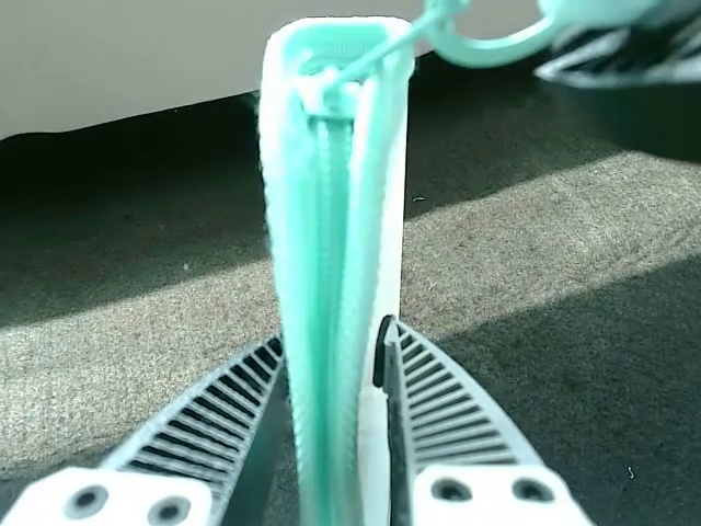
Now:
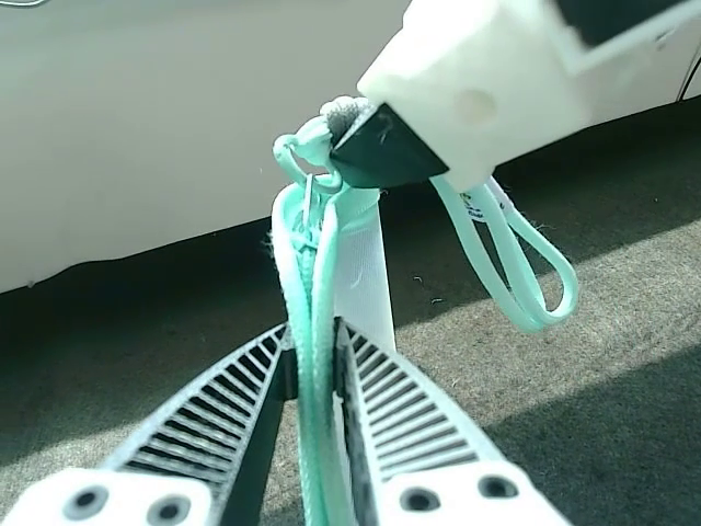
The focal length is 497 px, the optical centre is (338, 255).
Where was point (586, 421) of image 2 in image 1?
[563, 330]
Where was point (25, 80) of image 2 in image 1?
out of view
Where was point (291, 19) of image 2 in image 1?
out of view
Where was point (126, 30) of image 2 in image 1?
out of view
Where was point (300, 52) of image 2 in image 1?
out of view
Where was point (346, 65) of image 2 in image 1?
out of view
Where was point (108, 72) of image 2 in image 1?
out of view
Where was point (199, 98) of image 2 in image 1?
out of view
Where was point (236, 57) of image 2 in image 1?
out of view
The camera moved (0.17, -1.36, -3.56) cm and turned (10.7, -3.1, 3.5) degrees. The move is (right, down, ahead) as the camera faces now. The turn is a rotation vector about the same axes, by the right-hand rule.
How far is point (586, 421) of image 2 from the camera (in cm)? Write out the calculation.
Match in image 1: (563, 330)
Lens distortion: small
Without the rotation = (563, 330) rotated by (-10.7, 3.1, -3.5) degrees = (615, 416)
Shift in x = 615 - 586 = 29 px
Pixels from centre = 615 - 338 = 277 px
Depth = (focal length * move right - pixels from centre * move ahead) / shift = (497 * 0.17 - 277 * (-3.56)) / 29 = (84.49 - (-986.12)) / 29 = 1070.61 / 29 = 36.9 cm
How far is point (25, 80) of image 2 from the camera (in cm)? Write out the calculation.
Match in image 1: out of view, so can't triangulate
Depth ≈ 38.2 cm
